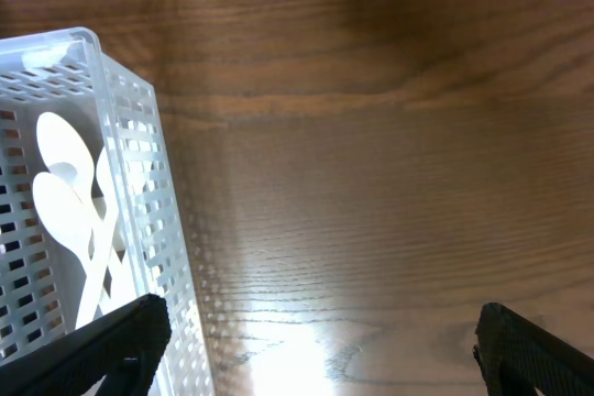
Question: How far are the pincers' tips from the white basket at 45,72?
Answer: roughly 237 millimetres

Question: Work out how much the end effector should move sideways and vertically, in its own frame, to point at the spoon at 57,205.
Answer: left by 202 millimetres; down by 47 millimetres

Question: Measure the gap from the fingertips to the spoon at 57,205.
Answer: roughly 268 millimetres

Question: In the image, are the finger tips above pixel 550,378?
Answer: yes

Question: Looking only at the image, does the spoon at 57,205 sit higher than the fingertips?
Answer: yes

